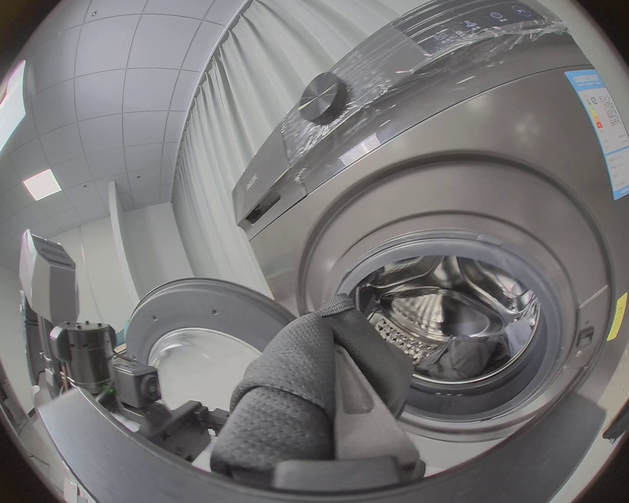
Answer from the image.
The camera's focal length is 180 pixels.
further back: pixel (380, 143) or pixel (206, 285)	Pixel (206, 285)
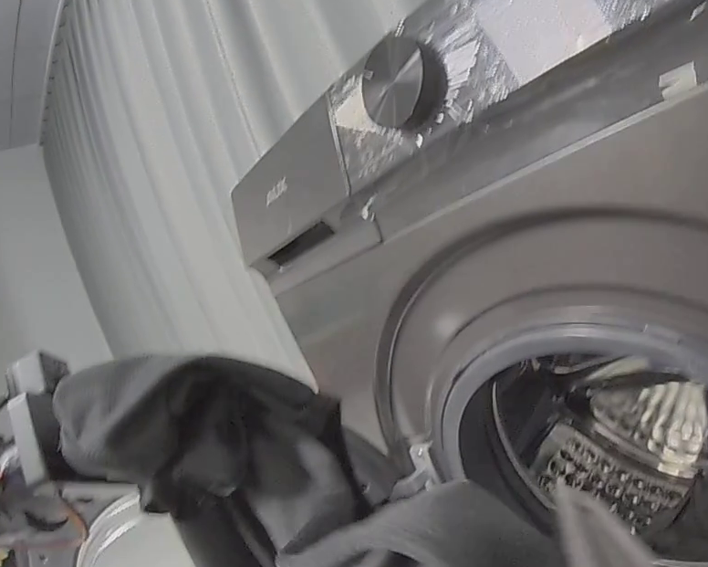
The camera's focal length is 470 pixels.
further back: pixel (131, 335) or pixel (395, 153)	Pixel (131, 335)
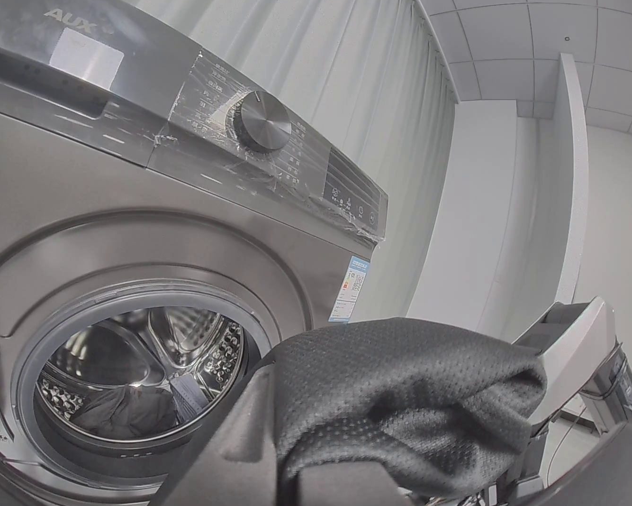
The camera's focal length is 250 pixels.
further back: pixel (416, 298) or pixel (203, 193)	Pixel (416, 298)
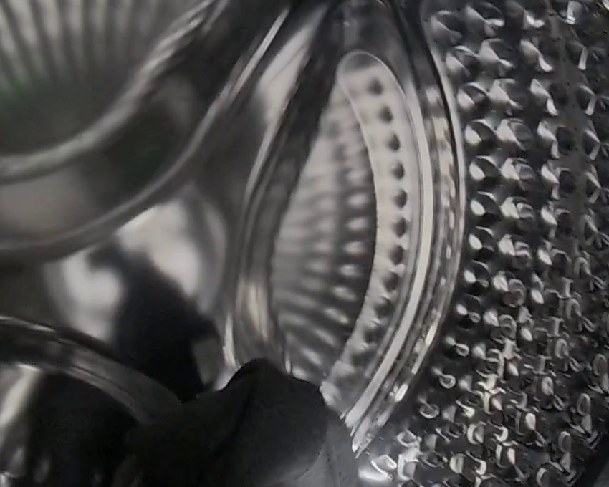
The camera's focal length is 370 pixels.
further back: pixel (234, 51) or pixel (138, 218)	Pixel (234, 51)
